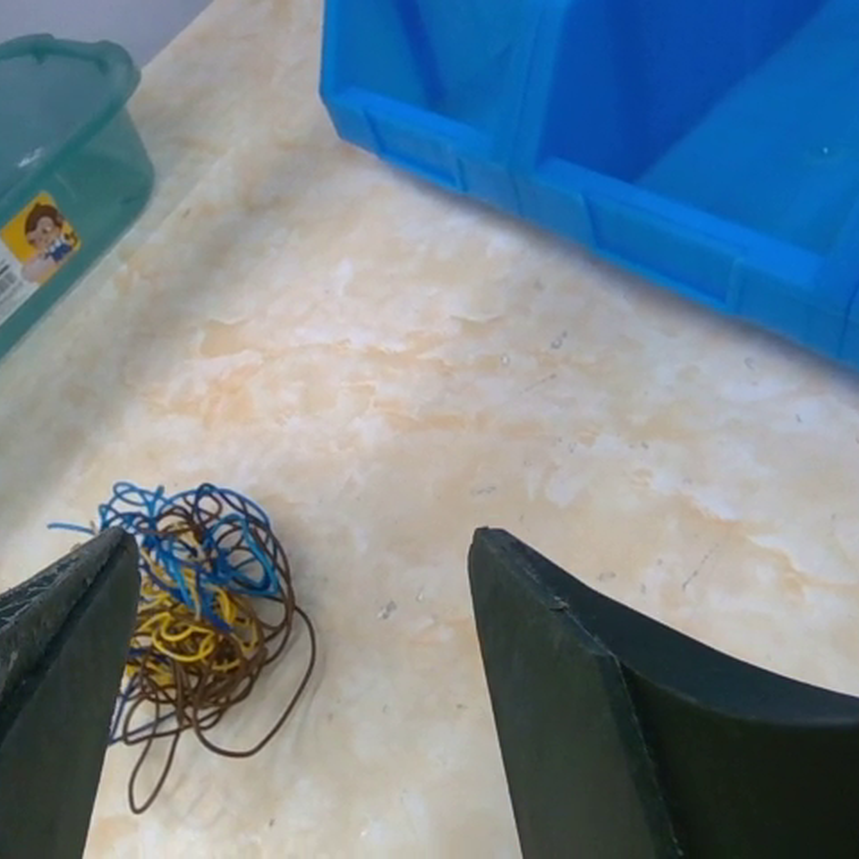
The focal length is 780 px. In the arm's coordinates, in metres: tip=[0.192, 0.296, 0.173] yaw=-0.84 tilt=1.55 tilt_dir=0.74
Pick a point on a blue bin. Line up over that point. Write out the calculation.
Blue bin: pixel (731, 138)
Where the gripper would land: (489, 768)
Error right in the image ≈ 0.161 m
Error up in the image ≈ 0.273 m
Image right, in the arm's axes = (cos(yaw), sin(yaw)) = (cos(-0.84), sin(-0.84)) = (0.667, -0.745)
Image up, in the arm's axes = (-sin(yaw), cos(yaw)) = (0.745, 0.667)
Move = error right · image right + error up · image up = 0.161 · (0.667, -0.745) + 0.273 · (0.745, 0.667) = (0.311, 0.062) m
Target = tip + move = (0.192, 0.296) + (0.311, 0.062) = (0.503, 0.358) m
Length of the move = √(0.311² + 0.062²) = 0.317 m
Lined up to begin with (within 0.02 m)? 0.317 ≥ 0.02, so no
